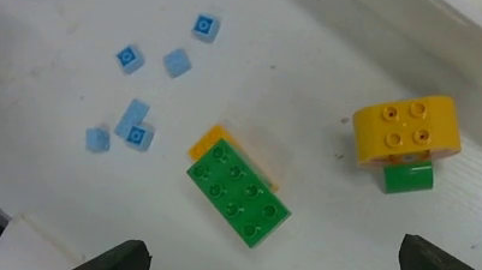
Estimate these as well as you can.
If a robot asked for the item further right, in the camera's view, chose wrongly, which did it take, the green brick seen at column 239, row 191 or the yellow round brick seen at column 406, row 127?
the green brick
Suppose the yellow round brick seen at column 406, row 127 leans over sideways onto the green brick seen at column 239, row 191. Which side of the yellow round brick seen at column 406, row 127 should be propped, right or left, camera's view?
left
